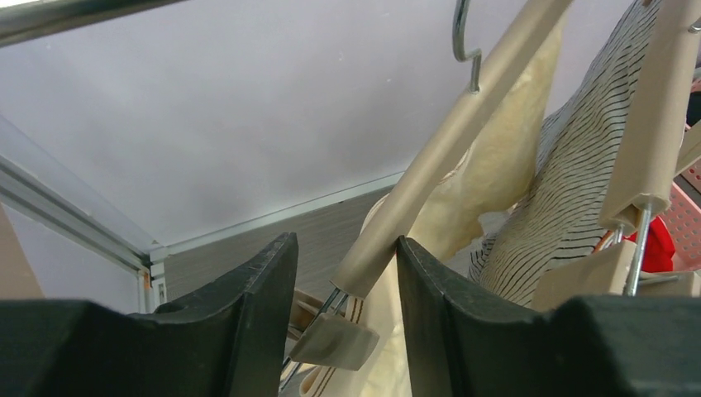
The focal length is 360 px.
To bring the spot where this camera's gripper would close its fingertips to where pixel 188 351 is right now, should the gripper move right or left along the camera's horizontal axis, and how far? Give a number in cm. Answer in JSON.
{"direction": "left", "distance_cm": 2.1}

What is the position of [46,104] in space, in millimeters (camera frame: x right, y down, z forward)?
(-321, -102, 373)

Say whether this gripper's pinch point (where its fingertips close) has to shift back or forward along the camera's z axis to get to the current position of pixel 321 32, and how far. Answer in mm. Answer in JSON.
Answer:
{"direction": "forward", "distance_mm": 261}

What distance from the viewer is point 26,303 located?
34 millimetres

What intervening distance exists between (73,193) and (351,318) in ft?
1.659

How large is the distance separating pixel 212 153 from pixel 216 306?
1.548ft

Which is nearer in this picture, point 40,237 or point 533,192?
point 533,192

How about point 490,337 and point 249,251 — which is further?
point 249,251

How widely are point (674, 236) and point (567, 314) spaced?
0.762m

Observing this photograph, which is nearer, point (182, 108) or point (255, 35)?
point (255, 35)

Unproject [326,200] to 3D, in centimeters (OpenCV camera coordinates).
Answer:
(-4.4, 0.0, 68.4)

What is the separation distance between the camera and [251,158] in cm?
54.1

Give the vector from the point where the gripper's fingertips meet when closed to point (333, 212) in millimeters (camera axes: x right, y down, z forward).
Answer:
(-29, 5, 520)

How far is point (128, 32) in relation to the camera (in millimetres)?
343

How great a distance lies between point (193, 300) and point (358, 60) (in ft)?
1.425

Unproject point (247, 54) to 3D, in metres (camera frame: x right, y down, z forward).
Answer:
(-0.116, -0.166, 0.402)

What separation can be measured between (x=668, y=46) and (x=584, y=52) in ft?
1.773

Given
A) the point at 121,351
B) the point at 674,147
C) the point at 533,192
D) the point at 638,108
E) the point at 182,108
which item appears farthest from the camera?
the point at 182,108

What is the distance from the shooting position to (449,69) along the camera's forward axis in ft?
1.730

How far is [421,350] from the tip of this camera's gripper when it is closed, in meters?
0.063

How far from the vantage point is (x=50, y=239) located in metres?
0.475

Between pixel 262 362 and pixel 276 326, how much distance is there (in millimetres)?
16

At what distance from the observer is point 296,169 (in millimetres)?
598

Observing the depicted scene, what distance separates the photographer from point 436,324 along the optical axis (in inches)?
3.02

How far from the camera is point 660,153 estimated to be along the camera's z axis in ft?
0.427

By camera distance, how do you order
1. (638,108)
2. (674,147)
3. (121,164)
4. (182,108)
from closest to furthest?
(674,147) → (638,108) → (182,108) → (121,164)

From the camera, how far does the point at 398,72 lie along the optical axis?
0.499m
